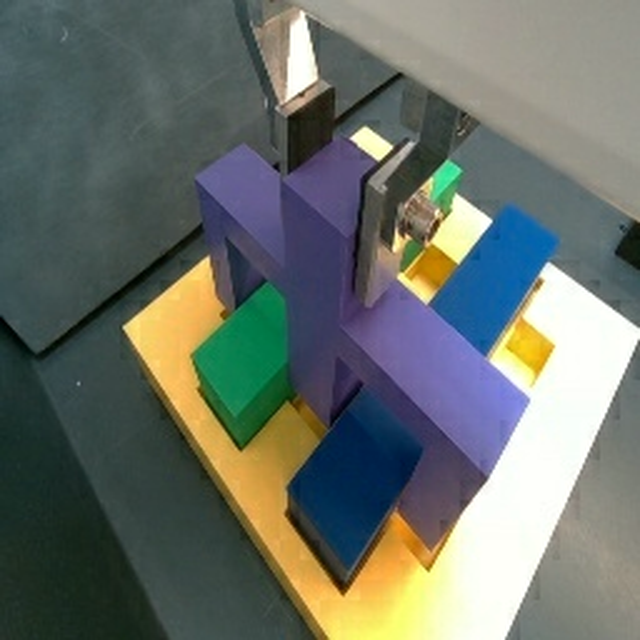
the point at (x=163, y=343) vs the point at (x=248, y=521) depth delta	39 mm
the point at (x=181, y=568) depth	229 mm
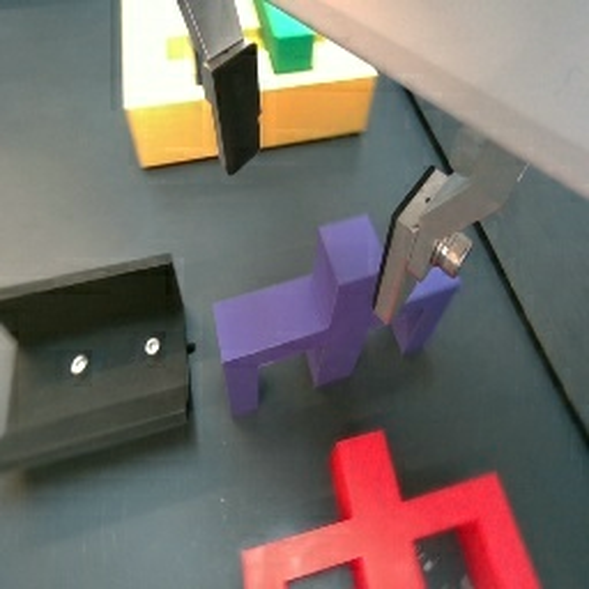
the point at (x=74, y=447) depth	203 mm
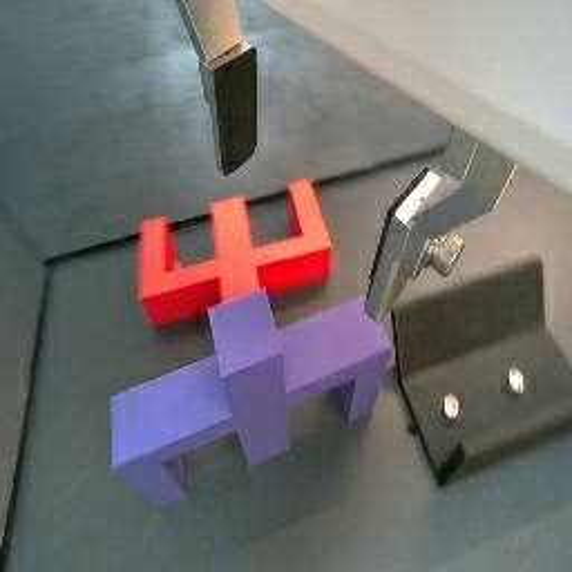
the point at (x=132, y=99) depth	326 mm
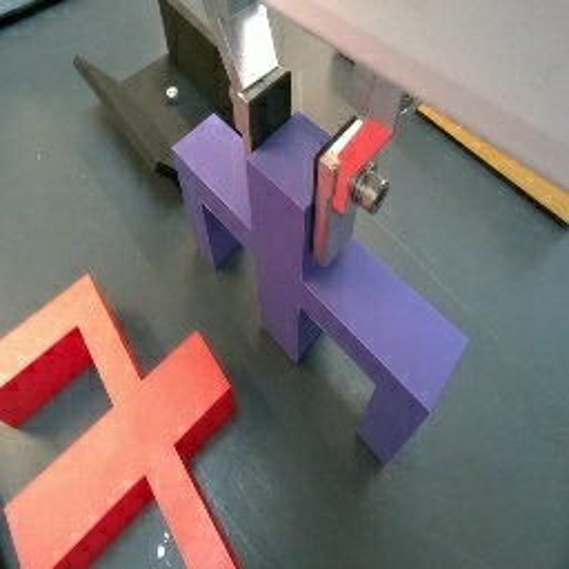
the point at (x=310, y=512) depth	176 mm
